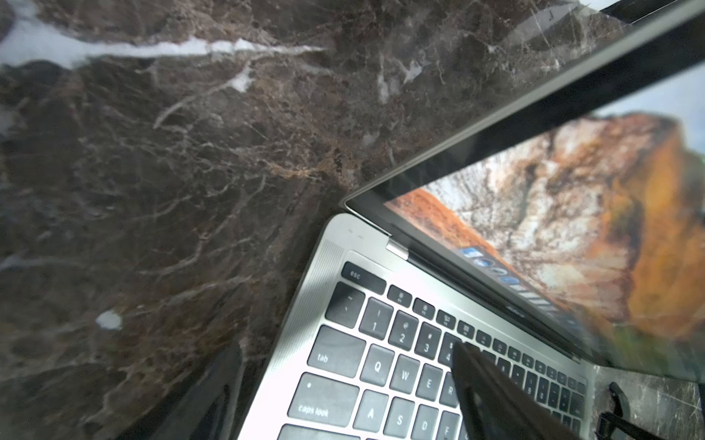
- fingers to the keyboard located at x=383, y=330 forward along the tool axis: 2.1cm.
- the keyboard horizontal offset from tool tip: Right 1.8cm.
